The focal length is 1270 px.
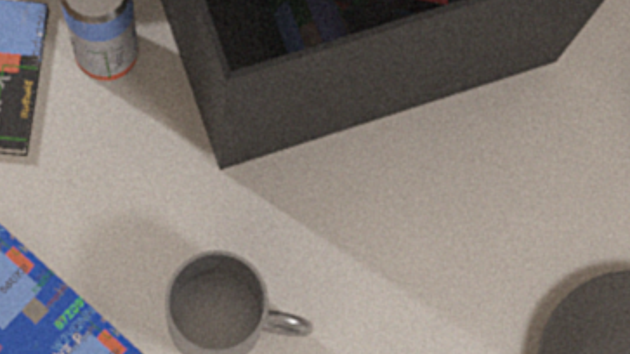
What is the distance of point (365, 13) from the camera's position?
3.502 feet

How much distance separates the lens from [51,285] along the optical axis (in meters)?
0.970

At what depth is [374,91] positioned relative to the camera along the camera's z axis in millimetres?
959

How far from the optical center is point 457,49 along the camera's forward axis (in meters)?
0.931

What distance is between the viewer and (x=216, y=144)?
3.242 feet
